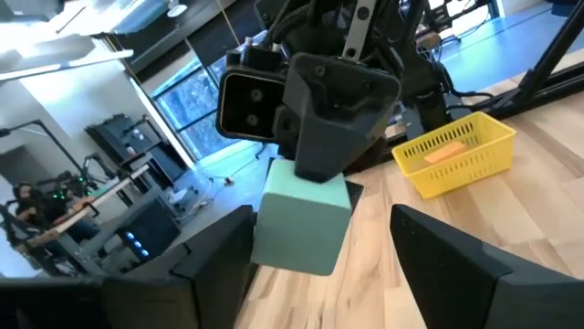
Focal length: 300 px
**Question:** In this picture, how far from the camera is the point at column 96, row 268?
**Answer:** Roughly 9.4 ft.

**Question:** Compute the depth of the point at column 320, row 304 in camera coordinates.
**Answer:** Roughly 1.2 ft.

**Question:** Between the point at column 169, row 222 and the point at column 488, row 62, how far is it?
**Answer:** Roughly 11.9 ft.

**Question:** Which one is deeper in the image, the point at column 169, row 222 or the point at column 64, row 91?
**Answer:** The point at column 64, row 91.

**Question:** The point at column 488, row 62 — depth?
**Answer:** Roughly 8.6 ft.

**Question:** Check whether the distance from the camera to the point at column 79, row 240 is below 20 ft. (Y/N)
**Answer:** Y.

